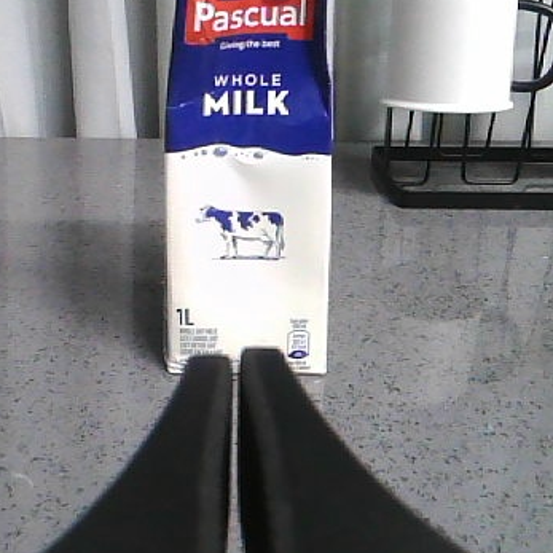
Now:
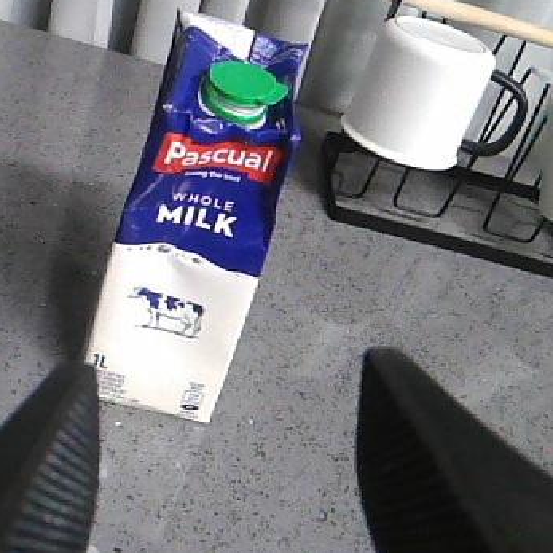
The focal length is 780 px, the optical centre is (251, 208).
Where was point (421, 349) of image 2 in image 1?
[542, 283]
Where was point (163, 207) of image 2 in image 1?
[207, 98]
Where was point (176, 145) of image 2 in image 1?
[201, 6]
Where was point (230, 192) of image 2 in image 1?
[273, 60]
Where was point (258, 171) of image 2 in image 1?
[297, 27]
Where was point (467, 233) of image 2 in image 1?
[552, 189]
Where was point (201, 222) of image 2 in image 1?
[252, 107]
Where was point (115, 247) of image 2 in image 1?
[168, 159]
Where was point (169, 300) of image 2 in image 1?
[242, 216]
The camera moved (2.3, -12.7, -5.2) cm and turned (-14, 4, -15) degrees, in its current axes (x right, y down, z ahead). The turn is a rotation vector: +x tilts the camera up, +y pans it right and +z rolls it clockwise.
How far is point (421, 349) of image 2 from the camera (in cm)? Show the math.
In image 1: (542, 283)
Lens distortion: small
Corrected for the turn = (542, 283) rotated by (14, -4, 15) degrees = (477, 158)
Parallax in y = 158 - 349 = -191 px
Pixels from centre = 158 - 208 = -50 px
Depth = (focal length × move down - pixels from centre × move ahead) / parallax = (780 × (-12.7) - (-50) × (-5.2)) / (-191) = (-9906 - 260) / (-191) = -10166 / (-191) = 53.2 cm
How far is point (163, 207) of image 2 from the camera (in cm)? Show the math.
In image 1: (207, 98)
Lens distortion: small
Corrected for the turn = (207, 98) rotated by (14, -4, 15) degrees = (206, -122)
Parallax in y = -122 - 207 = -329 px
Pixels from centre = -122 - 208 = -330 px
Depth = (focal length × move down - pixels from centre × move ahead) / parallax = (780 × (-12.7) - (-330) × (-5.2)) / (-329) = (-9906 - 1716) / (-329) = -11622 / (-329) = 35.3 cm
